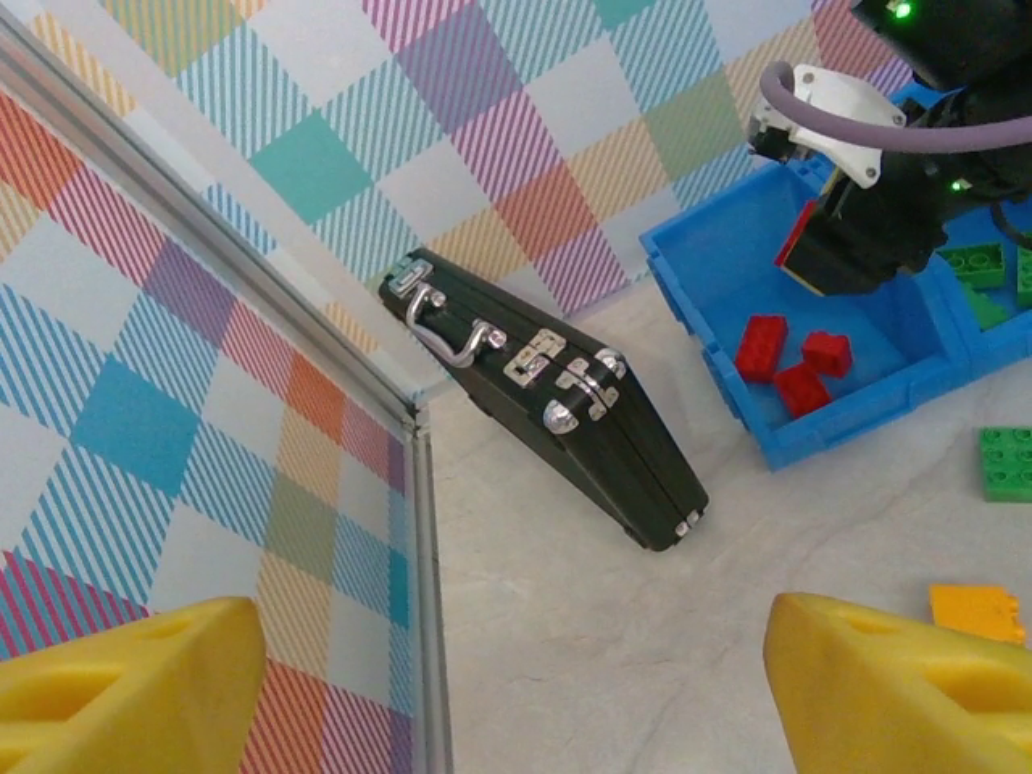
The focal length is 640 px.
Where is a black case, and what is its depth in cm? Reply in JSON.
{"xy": [557, 387], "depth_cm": 39.1}
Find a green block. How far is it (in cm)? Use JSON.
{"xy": [1005, 444], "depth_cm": 42.4}
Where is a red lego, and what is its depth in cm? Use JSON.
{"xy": [765, 334], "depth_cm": 56.6}
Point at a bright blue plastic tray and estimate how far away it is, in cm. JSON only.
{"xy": [919, 342], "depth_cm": 46.5}
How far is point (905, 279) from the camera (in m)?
0.437
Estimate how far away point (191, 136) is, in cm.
58.6
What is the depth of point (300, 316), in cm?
71.0
